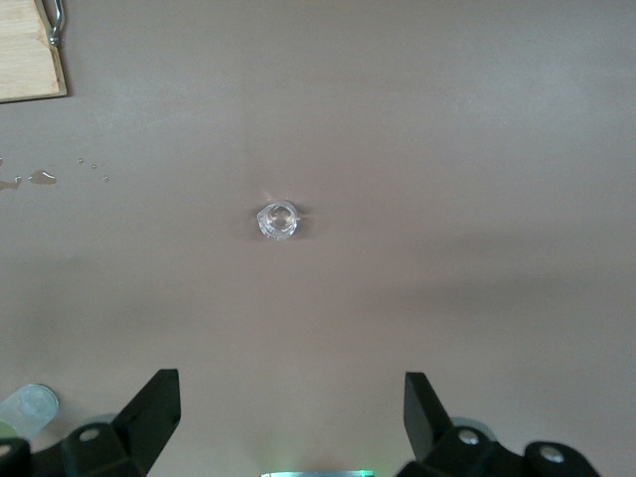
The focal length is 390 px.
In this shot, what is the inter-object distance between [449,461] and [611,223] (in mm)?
617

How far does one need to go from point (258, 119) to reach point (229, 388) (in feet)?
1.388

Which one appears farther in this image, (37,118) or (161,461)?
(161,461)

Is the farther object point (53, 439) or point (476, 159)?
point (53, 439)

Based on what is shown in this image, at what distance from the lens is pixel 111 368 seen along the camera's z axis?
24.27 inches

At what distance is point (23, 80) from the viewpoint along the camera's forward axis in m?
0.501

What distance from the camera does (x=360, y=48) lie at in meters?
0.509

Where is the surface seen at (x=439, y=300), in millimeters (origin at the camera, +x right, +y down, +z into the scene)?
(183, 93, 590)

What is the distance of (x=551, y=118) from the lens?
1.733ft

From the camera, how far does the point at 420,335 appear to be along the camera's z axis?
1.978 feet

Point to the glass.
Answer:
(278, 221)

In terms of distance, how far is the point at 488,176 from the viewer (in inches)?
21.53

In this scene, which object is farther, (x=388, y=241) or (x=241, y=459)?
(x=241, y=459)

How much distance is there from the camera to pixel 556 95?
521 mm

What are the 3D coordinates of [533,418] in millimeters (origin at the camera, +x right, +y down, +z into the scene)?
(355, 298, 636)

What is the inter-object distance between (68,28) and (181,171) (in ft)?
0.759

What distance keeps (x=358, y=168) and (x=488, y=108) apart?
19.5 centimetres

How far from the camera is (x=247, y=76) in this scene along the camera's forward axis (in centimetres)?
51.8
